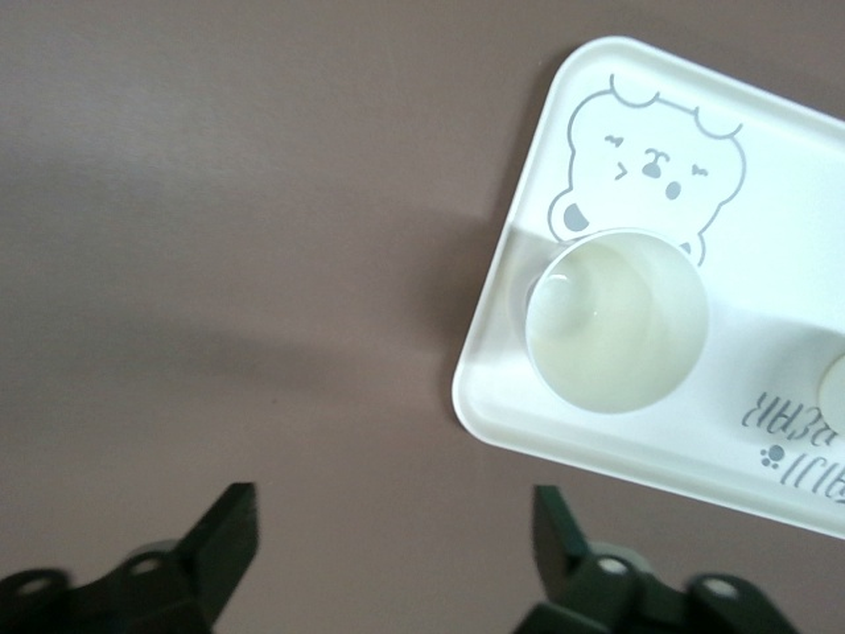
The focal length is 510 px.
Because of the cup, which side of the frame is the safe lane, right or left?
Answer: left
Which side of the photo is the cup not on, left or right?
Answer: left
